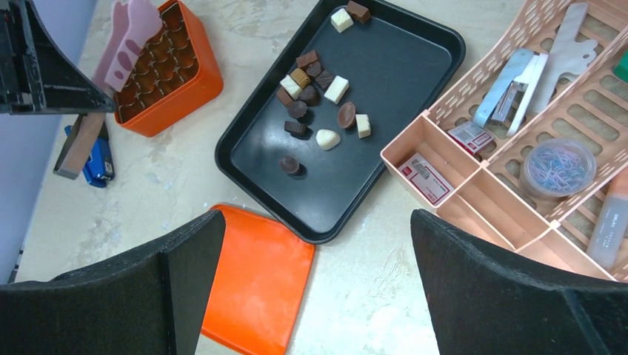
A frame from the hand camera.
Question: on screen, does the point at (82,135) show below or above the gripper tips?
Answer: above

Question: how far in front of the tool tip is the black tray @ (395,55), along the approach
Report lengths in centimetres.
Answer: approximately 35.3 centimetres

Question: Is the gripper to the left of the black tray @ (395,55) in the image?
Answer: yes

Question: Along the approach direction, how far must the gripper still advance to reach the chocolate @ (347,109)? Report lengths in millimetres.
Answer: approximately 277 millimetres

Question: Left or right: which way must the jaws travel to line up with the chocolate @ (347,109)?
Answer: right

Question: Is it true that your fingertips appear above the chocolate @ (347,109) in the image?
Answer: no

